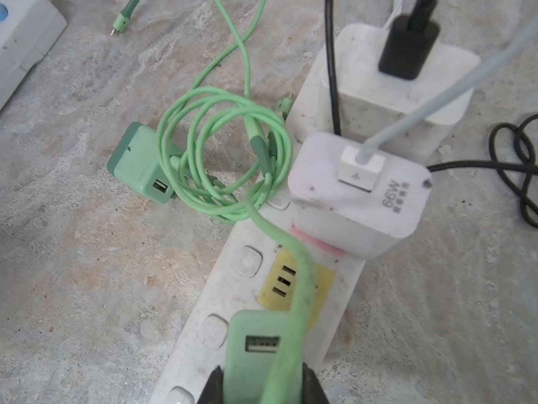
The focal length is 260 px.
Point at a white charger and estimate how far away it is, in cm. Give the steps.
Pixel: (360, 220)
Endpoints: (289, 175), (419, 221)
Apparent size = √((419 − 289)² + (221 − 175)²) = 138 px
Actual size ≈ 5.1 cm
Depth = focal length × actual size ÷ apparent size = 260 × 5.1 ÷ 138 = 9.6 cm
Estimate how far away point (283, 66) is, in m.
0.21
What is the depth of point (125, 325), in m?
0.19
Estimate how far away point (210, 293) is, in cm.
15.6
